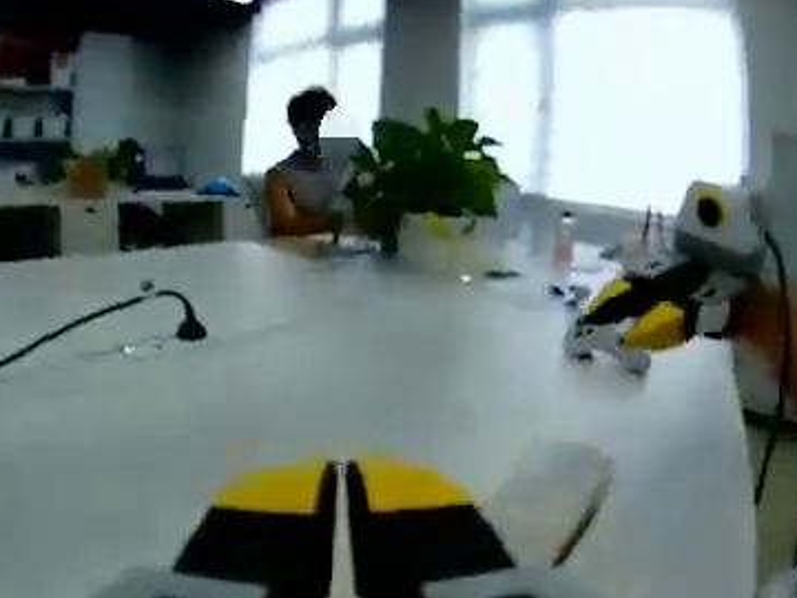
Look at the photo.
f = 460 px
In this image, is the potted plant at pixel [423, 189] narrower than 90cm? yes
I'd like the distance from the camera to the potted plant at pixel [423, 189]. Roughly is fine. 103cm from the camera.
